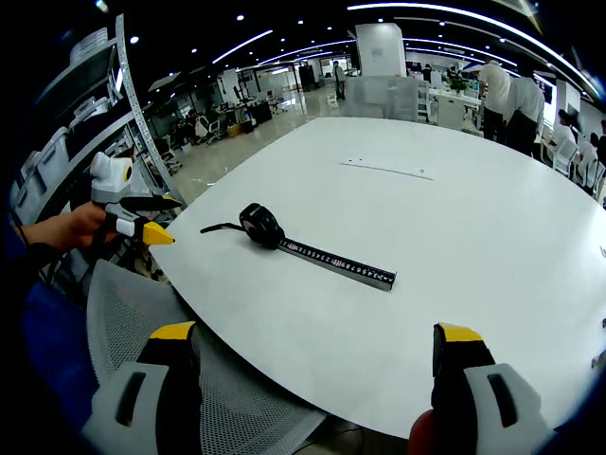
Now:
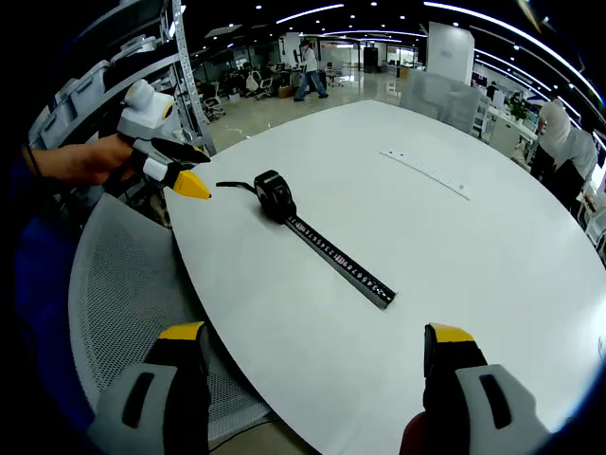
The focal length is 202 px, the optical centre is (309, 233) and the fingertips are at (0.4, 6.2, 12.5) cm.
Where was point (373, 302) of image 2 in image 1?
[378, 288]
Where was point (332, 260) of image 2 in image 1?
[330, 265]
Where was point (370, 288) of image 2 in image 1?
[372, 277]
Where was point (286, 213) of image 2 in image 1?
[276, 238]
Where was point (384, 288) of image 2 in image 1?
[384, 273]
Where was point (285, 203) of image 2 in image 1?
[273, 229]
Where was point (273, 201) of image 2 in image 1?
[262, 230]
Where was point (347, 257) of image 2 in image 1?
[343, 258]
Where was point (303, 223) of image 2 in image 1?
[294, 242]
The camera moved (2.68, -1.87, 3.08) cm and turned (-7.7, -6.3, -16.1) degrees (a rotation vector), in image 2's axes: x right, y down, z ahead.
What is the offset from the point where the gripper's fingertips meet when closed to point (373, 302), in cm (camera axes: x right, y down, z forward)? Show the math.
In image 1: (378, 288)
Lens distortion: small
With the camera's turn undone = (378, 288) rotated by (7.7, 6.3, 16.1) degrees = (386, 282)
Parallax in y = 282 - 302 = -20 px
Pixels from centre = 282 - 233 = 49 px
Depth = (focal length * move down - pixels from centre * move ahead) / parallax = (202 * (-1.87) - 49 * 3.08) / (-20) = (-377.74 - 150.92) / (-20) = -528.66 / (-20) = 26.4 cm
Right of the camera ~ 9.1 cm
Down from the camera ~ 9.9 cm
Offset = (right, down, depth) - fingertips = (9.1, 9.9, 26.4) - (0.4, 6.2, 12.5) = (8.7, 3.7, 13.9) cm
Between the fingers? no
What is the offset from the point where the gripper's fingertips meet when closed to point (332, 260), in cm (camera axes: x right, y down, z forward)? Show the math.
In image 1: (330, 265)
Lens distortion: small
With the camera's turn undone = (330, 265) rotated by (7.7, 6.3, 16.1) degrees = (346, 246)
Parallax in x = 346 - 332 = 14 px
Pixels from centre = 346 - 309 = 37 px
Depth = (focal length * move right - pixels from centre * move ahead) / parallax = (202 * 2.68 - 37 * 3.08) / 14 = (541.36 - 113.96) / 14 = 427.4 / 14 = 30.5 cm
Right of the camera = (x - centre x) * depth / focal length = (332 - 309) * 30.5 / 202 = 3.5 cm
Down from the camera = (y - centre y) * depth / focal length = (260 - 233) * 30.5 / 202 = 4.1 cm
Offset = (right, down, depth) - fingertips = (3.5, 4.1, 30.5) - (0.4, 6.2, 12.5) = (3.1, -2.1, 18.0) cm
Between the fingers? no
